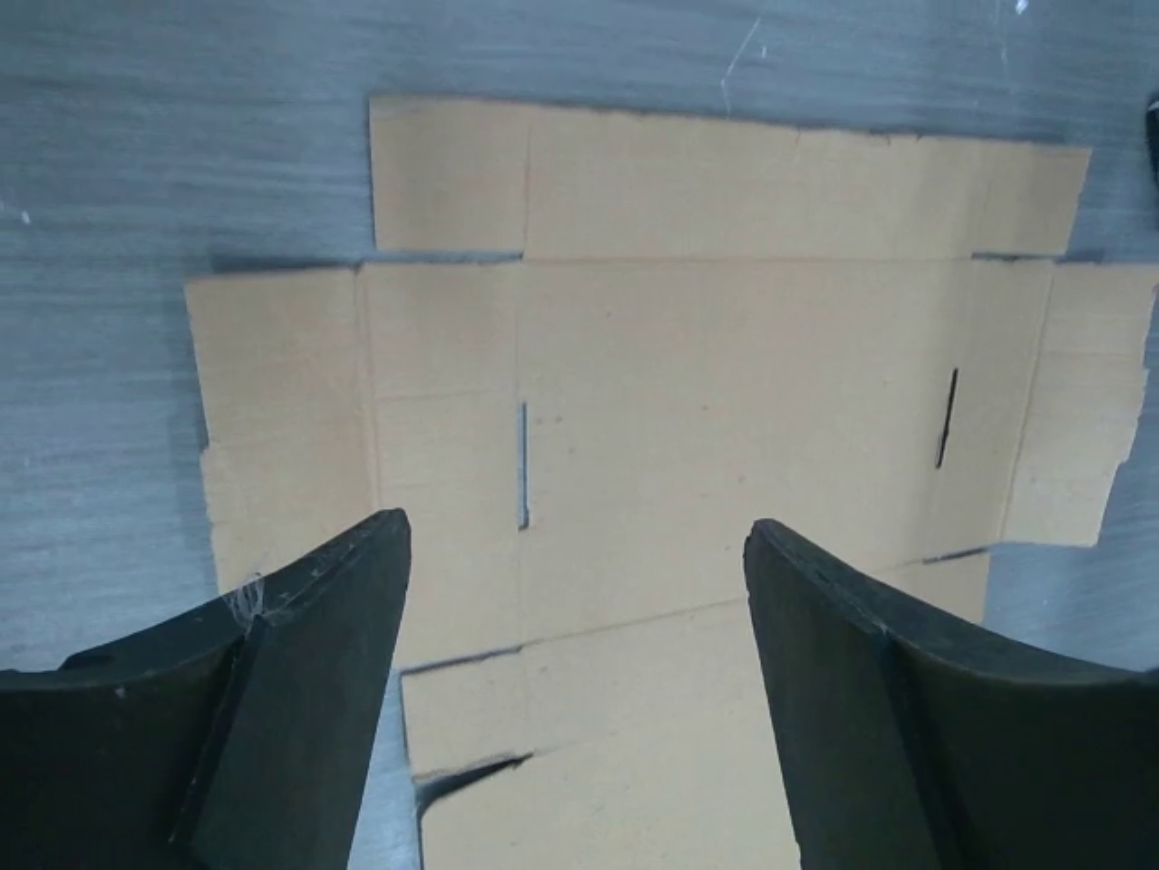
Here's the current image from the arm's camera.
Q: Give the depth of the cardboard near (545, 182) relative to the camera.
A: Approximately 286mm.
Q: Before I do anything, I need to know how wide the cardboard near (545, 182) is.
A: Approximately 58mm.
